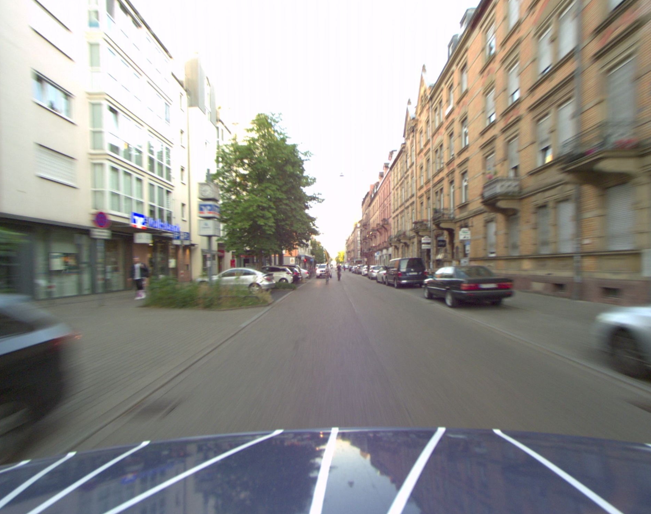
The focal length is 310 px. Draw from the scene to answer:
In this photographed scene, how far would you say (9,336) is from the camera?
8.87 feet

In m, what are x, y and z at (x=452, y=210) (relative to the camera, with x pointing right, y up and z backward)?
(9.55, 3.42, -23.41)

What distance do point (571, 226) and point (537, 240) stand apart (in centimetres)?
181

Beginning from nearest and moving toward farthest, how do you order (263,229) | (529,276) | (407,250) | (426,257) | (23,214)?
(23,214) < (529,276) < (263,229) < (426,257) < (407,250)

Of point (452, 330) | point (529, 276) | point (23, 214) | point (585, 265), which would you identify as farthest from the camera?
point (529, 276)

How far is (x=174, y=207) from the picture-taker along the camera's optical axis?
900 inches

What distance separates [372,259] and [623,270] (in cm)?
6393

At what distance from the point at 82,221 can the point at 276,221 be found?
10392 mm

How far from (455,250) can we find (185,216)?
2021cm

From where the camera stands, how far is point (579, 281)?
34.7 ft

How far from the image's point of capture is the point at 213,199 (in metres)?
12.3

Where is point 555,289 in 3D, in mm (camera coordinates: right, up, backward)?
(8935, -1286, -11877)

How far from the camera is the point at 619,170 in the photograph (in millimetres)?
8689

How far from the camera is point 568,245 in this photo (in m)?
11.6

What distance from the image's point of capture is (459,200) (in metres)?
21.6

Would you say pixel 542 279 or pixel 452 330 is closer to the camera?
pixel 452 330

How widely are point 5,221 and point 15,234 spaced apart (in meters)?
0.88

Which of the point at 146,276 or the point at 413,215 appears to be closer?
the point at 146,276

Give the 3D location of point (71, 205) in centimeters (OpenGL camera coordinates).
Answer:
(-1085, 219, -1402)

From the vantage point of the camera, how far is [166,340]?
717 centimetres

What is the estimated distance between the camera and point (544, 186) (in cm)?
1264

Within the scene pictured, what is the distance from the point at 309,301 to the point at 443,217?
15.6m
